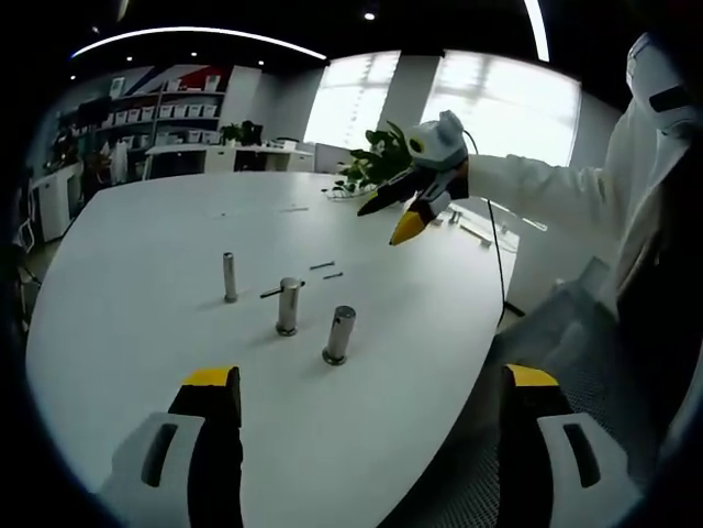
Checking the plant located at [379, 164] against the point at [357, 97], the one with less depth is the plant located at [379, 164].
Going straight from the point at [437, 96] to the point at [357, 97] covers 1.4 m.
Measured point to point, the plant located at [379, 164] and the point at [366, 338] are 0.8 m apart.
A string stretched from the point at [412, 73] to the point at [432, 429] would measure 3.4 m.
